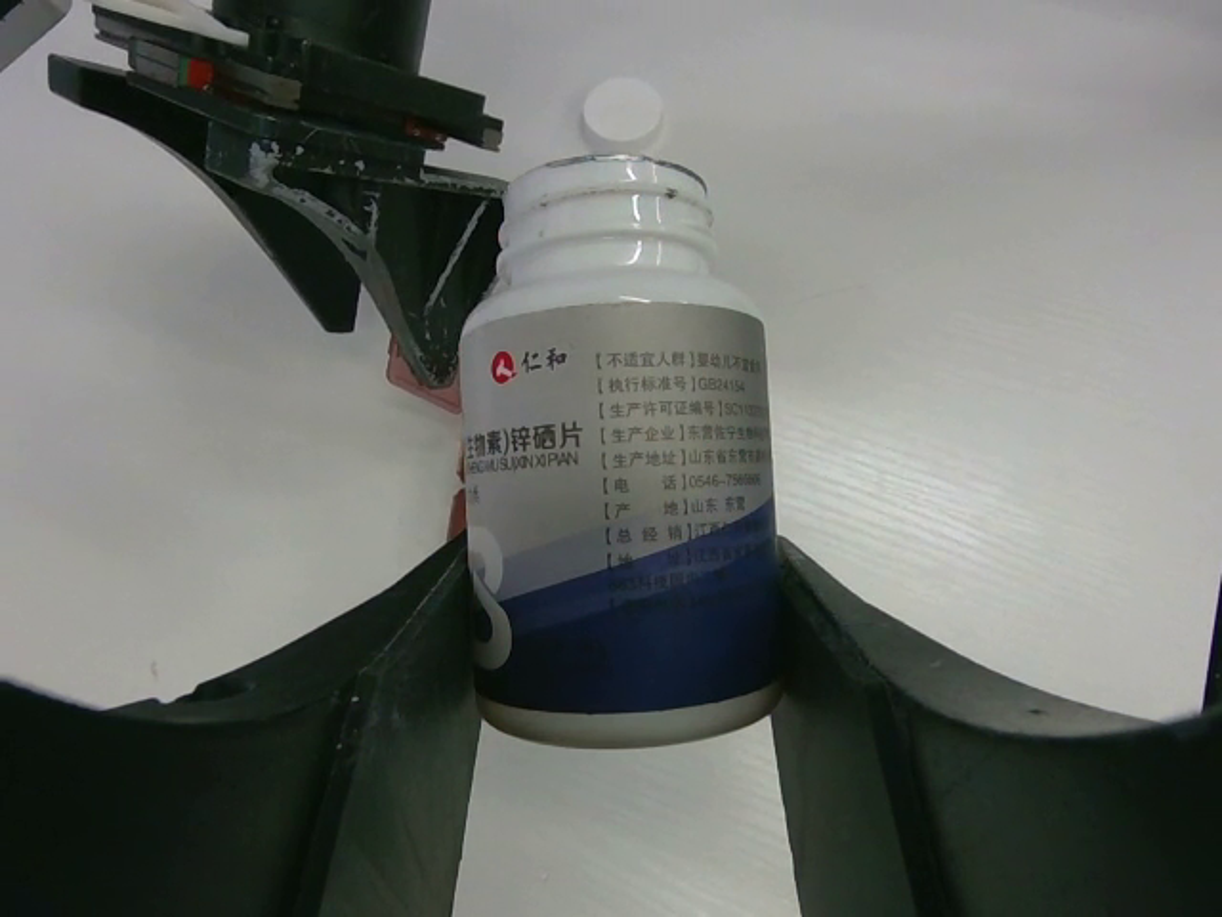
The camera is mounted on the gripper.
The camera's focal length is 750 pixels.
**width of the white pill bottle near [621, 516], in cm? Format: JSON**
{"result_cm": 4.7}

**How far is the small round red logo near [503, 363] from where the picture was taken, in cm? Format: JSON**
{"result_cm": 10.7}

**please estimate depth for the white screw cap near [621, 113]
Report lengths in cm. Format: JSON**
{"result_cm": 36.6}

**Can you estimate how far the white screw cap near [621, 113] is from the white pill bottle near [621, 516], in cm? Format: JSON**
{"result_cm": 31.9}

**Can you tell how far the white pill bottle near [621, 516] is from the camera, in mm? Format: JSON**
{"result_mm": 101}

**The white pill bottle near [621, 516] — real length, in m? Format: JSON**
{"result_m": 0.083}

